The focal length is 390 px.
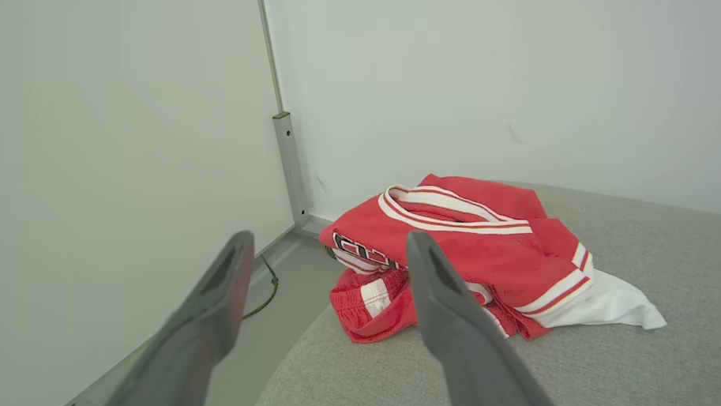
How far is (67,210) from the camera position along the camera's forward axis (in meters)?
0.53

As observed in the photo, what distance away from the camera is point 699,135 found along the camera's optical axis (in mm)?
556

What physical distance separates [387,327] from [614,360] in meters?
0.17

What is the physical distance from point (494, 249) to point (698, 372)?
6.13 inches

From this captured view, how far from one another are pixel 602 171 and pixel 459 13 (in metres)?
0.34

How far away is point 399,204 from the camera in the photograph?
1.303 ft

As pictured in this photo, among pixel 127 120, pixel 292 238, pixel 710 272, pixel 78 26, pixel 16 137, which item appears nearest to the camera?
pixel 710 272

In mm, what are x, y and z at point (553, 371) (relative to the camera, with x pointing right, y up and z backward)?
(140, -123, -279)

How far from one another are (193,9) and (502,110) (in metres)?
0.56

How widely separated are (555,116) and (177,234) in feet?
2.26

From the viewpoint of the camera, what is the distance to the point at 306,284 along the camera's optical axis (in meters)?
0.87

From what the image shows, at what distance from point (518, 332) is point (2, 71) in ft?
2.16

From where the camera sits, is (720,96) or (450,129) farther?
(450,129)

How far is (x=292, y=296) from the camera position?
2.753 feet

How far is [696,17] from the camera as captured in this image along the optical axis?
513mm

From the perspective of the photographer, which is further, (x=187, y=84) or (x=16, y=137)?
(x=187, y=84)

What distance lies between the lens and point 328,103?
0.85m

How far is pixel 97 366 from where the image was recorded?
60.1cm

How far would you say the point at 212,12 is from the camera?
69.0 cm

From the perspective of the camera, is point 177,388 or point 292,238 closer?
point 177,388

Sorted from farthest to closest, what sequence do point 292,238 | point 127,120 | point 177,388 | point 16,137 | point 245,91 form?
point 292,238 → point 245,91 → point 127,120 → point 16,137 → point 177,388

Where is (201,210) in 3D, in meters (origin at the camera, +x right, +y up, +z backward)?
(-0.314, -0.014, -0.737)

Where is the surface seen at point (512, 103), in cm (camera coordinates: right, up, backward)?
(25.0, 16.4, -66.7)
